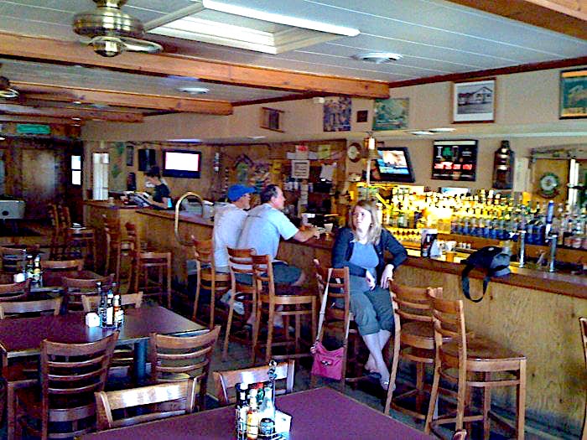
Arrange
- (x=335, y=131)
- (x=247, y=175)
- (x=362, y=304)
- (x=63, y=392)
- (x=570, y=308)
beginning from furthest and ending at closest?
(x=247, y=175)
(x=335, y=131)
(x=362, y=304)
(x=570, y=308)
(x=63, y=392)

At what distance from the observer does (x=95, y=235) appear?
32.8 feet

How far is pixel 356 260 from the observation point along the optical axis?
16.1 ft

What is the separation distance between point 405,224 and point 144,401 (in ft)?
19.5

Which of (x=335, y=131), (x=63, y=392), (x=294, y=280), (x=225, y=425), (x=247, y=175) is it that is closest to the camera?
(x=225, y=425)

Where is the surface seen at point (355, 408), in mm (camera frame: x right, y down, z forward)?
(256, 784, 2639)

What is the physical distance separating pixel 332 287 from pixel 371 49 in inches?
69.7

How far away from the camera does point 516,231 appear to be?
6773 mm

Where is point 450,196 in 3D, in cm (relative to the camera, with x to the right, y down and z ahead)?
(190, -28, 768)

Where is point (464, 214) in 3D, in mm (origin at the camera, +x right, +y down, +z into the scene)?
(2005, -69, 7465)

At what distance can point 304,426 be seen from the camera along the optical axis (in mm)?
2438

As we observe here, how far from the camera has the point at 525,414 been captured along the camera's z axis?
13.9 feet

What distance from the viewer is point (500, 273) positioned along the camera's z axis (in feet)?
13.9

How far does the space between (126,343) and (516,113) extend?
11.8 feet

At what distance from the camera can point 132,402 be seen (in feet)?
8.41

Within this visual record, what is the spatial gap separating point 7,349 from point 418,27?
2.95 m

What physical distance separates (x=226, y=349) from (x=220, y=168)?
6031mm

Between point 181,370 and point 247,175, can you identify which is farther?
point 247,175

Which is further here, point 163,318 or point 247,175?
point 247,175

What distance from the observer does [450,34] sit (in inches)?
158

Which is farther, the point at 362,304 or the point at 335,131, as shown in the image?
the point at 335,131

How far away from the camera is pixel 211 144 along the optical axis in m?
11.4

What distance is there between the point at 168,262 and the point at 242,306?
1.40 m
